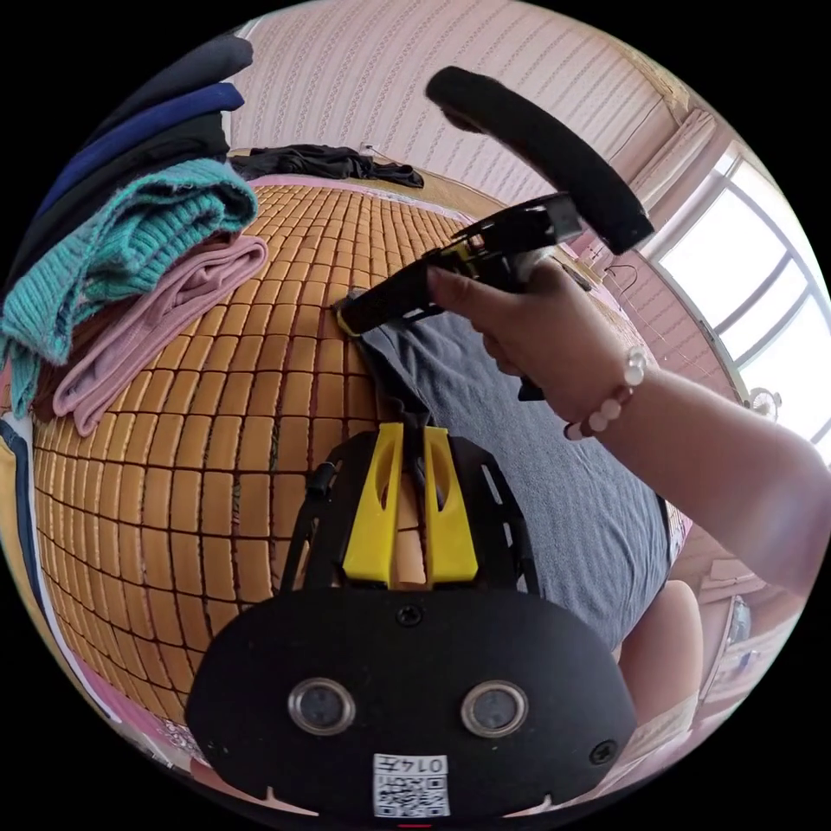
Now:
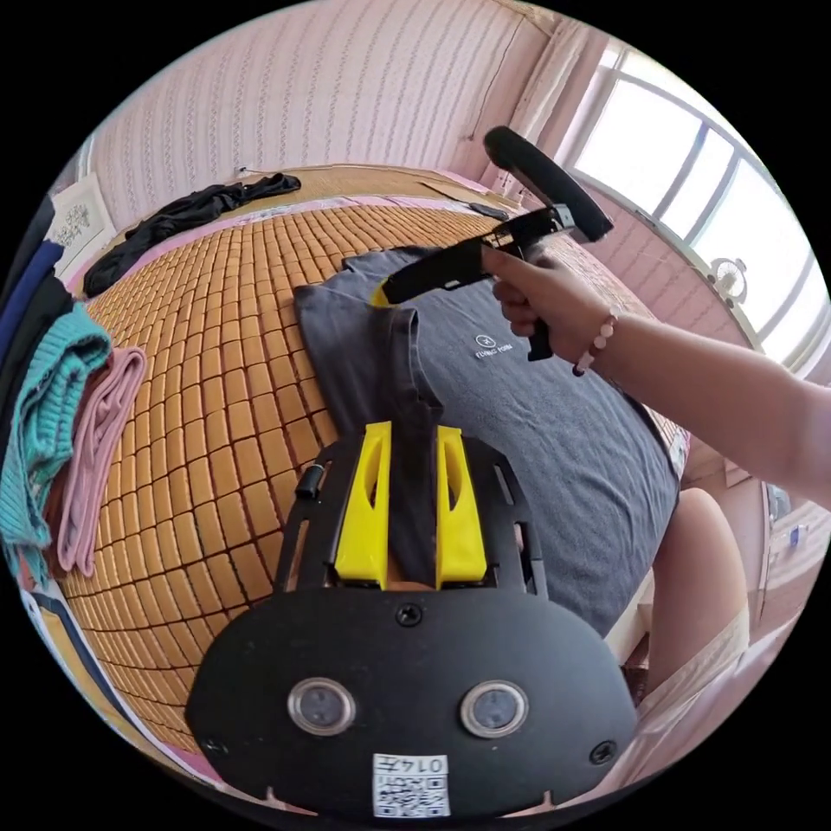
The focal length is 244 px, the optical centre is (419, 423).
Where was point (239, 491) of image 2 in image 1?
[341, 420]
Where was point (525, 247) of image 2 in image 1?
moved
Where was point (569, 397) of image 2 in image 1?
[613, 459]
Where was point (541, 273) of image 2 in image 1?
moved
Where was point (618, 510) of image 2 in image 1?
[627, 565]
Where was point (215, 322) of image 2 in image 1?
[345, 264]
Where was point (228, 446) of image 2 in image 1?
[340, 374]
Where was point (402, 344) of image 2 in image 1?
moved
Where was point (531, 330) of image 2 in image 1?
moved
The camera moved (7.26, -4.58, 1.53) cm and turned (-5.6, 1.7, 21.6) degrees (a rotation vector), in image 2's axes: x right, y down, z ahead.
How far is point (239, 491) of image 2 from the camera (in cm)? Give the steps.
Same point in image 1: (341, 420)
Lens distortion: too large to triangulate
Depth ≈ 14.4 cm
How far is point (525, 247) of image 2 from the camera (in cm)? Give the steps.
Same point in image 1: it moved, so can't triangulate
Depth ≈ 15.0 cm
